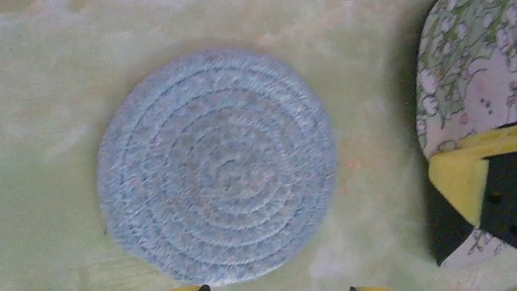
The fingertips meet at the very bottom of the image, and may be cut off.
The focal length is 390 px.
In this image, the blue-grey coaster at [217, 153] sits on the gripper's left.
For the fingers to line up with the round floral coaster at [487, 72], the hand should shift 13.1cm to the right.
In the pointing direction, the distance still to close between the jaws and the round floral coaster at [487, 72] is 17.4cm.
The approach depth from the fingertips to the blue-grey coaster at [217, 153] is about 7.7cm.
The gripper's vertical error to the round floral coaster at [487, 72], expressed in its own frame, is 0.1cm up.
